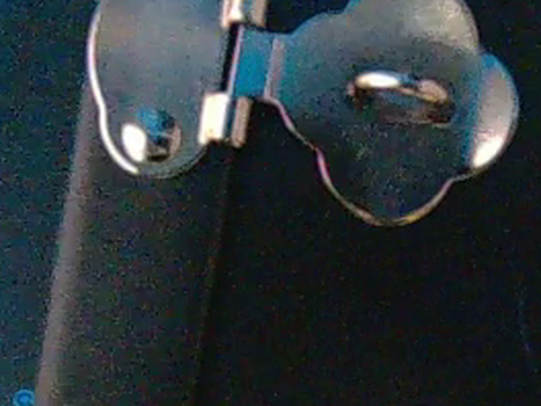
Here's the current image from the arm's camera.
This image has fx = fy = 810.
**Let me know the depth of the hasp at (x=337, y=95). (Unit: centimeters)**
7.5 cm.

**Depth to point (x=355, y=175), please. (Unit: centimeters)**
7.5 cm.

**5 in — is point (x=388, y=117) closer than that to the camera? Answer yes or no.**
Yes.

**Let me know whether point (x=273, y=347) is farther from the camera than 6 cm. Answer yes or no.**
Yes.

